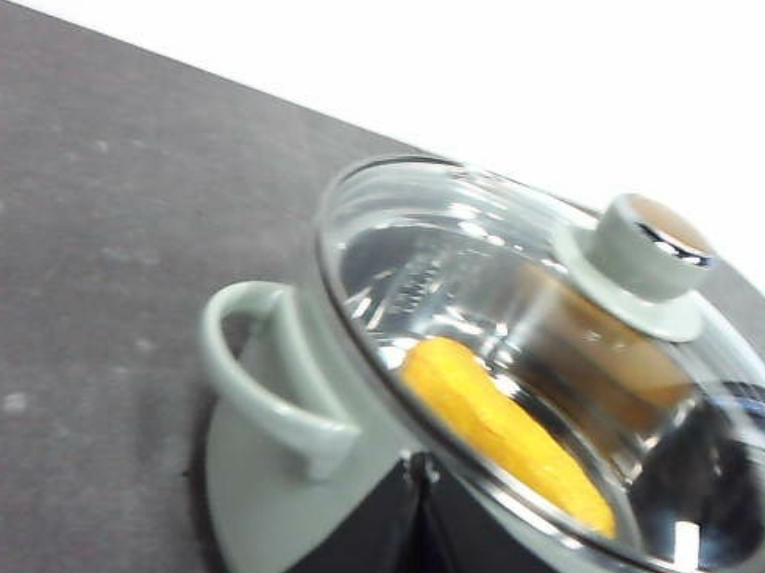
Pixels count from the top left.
1. Please report the left/right offset of the yellow-orange corn at (501, 428) from the gripper.
A: right by 3.8 cm
B: left by 3.8 cm
A
2. By how much should the gripper move forward to bring its tips level with the yellow-orange corn at (501, 428)?
A: 17.2 cm
B: 8.0 cm
A
3. How far away from the fingertips is the lid at (564, 364)?
A: 27.9 cm
B: 14.7 cm
A
